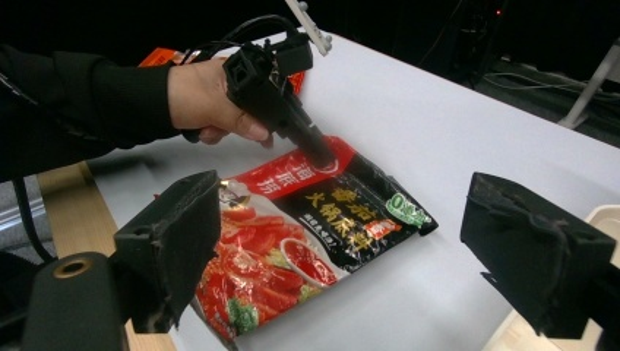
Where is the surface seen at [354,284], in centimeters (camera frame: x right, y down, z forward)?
(3.6, 8.8, 25.6)

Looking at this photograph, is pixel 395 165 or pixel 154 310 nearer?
pixel 154 310

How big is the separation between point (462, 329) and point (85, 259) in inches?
9.70

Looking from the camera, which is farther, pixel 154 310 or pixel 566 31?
pixel 566 31

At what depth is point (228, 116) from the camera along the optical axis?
29.0 centimetres

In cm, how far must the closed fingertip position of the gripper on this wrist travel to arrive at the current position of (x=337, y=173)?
21.1

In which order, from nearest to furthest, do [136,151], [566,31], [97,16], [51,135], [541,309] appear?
[541,309] → [51,135] → [136,151] → [97,16] → [566,31]

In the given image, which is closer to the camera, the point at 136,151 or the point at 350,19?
the point at 136,151

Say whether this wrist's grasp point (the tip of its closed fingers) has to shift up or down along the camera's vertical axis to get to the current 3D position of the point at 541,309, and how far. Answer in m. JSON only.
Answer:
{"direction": "down", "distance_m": 0.021}

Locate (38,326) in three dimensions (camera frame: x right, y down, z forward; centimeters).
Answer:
(-4.1, 2.3, 4.8)

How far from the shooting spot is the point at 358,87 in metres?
0.493

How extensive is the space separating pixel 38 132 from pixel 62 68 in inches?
2.44

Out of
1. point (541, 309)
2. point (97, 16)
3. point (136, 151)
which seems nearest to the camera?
point (541, 309)

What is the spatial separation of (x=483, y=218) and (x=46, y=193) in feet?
1.393

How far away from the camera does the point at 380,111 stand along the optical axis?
0.442 m

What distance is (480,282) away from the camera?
0.255 metres

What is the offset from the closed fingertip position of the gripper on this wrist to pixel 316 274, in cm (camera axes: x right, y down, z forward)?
(-0.3, 7.0, 13.2)

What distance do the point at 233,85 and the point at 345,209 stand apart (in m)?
0.146

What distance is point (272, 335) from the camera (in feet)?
0.745

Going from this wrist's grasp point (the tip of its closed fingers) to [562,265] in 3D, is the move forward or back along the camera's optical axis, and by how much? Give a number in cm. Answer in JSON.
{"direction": "back", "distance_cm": 5.2}

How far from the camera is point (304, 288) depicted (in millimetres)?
237

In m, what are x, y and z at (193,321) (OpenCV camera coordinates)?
(-0.086, 0.109, 0.235)

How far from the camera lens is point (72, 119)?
0.284 meters

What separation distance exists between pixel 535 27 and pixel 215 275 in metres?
2.267

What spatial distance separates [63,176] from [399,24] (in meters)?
1.435

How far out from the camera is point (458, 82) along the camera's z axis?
1.733m

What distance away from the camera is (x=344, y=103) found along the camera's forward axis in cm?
46.0
